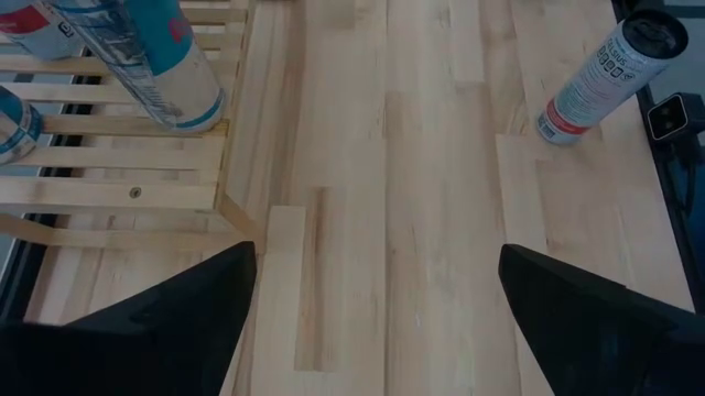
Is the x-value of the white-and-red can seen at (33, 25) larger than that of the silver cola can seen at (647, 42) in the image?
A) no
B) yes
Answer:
A)
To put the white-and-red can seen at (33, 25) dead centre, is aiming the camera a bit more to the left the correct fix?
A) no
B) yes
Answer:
B)
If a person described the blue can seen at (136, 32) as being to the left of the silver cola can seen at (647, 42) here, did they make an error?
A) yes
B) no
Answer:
B)
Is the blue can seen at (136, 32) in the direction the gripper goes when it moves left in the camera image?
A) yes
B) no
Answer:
A)
